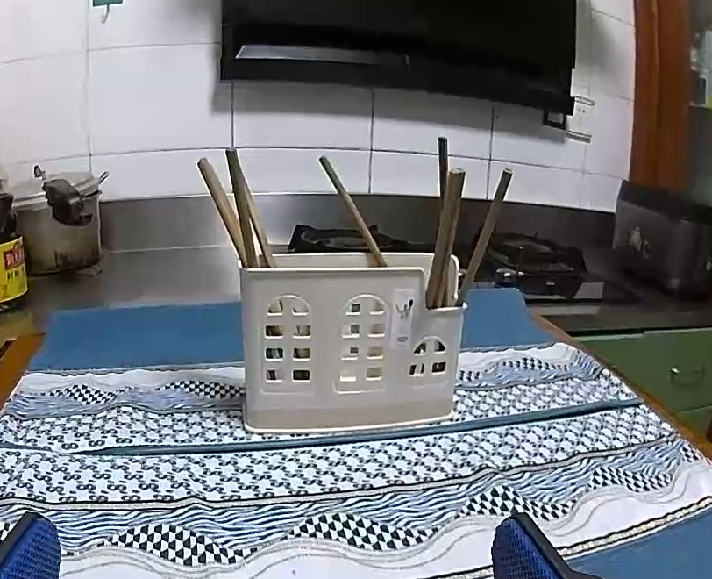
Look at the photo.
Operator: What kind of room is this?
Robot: It's a kitchen with a stove and a tiled wall.
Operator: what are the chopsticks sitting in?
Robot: a cream plastic holder
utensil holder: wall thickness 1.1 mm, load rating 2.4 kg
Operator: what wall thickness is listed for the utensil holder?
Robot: 1.1 mm
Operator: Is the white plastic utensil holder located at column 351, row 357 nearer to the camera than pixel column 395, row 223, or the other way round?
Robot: The white plastic utensil holder located at column 351, row 357, it seems.
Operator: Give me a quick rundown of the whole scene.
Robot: A cream plastic holder with several chopsticks in it stands on a blue and white patterned cloth. Behind it is a kitchen counter with a gas stove, a pot on the left and a white tiled wall. Two blue gripper tips show at the bottom corners.
